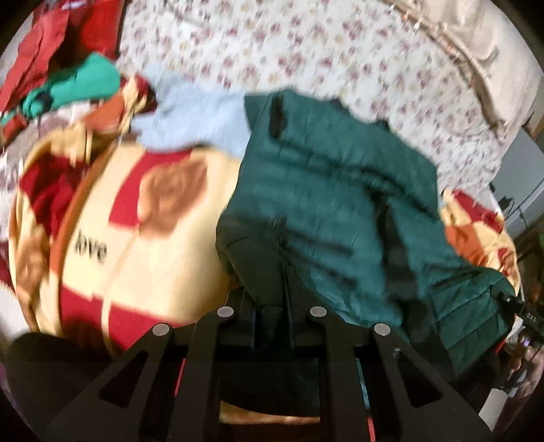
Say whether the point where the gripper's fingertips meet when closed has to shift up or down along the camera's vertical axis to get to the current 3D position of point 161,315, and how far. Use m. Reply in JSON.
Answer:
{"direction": "down", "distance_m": 0.049}

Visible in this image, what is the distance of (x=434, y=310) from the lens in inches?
8.08

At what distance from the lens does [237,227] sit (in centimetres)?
19.9

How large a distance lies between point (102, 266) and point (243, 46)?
1.764 feet

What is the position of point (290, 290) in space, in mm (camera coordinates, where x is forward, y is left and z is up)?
(94, -10, -31)

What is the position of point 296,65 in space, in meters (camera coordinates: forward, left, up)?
(0.394, -0.065, 0.376)

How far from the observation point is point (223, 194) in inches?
9.74

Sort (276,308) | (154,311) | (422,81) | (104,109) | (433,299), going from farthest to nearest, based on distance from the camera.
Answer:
(422,81)
(104,109)
(433,299)
(154,311)
(276,308)

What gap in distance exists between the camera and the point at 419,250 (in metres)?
0.270

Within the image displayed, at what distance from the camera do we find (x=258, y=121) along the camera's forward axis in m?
0.313

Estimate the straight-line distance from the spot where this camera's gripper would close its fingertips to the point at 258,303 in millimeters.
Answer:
40

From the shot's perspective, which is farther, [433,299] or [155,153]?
[155,153]

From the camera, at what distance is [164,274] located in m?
0.183

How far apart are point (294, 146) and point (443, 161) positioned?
57.2cm

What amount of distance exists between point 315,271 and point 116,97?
1.522 ft

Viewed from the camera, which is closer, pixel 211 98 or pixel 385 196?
pixel 385 196

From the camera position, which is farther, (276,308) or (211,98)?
(211,98)

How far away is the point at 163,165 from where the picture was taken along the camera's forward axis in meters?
0.275

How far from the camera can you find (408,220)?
31.2 cm

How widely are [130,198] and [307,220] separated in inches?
8.73

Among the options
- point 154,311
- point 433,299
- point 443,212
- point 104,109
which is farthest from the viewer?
point 443,212

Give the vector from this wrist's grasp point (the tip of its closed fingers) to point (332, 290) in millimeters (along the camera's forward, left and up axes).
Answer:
(61, -61, -31)

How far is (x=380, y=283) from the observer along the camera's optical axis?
20.8 centimetres

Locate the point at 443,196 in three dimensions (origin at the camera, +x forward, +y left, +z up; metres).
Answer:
(0.511, -0.572, 0.087)

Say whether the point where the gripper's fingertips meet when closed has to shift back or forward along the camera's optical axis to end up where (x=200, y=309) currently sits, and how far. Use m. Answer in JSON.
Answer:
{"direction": "forward", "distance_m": 0.041}

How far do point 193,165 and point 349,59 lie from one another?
464 millimetres

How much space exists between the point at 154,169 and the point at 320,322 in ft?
0.949
